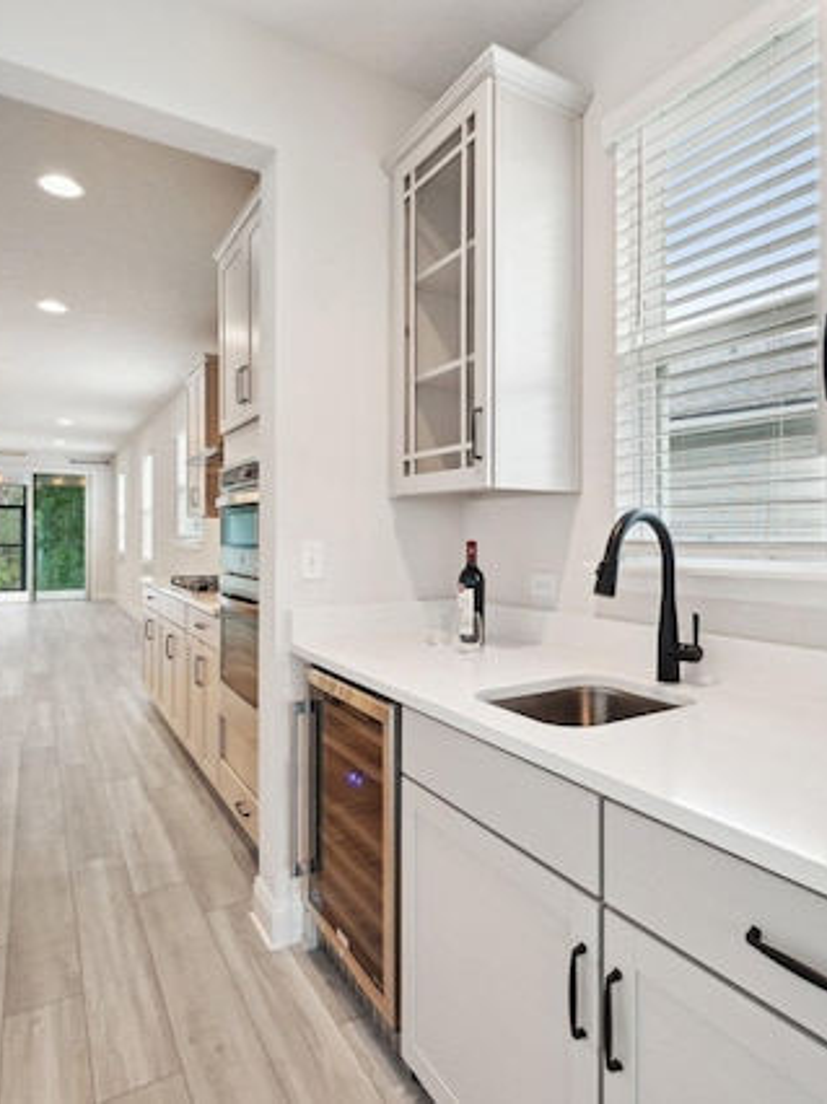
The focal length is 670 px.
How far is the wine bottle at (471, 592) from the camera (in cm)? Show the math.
Endpoints: (470, 540), (473, 645)
Physical size ≈ 30.7 cm
Size in the image = sqrt((473 - 470)^2 + (645 - 540)^2) = 105 px
Depth = focal length * physical size / size in the image = 670 * 30.7 / 105 = 195.9 cm
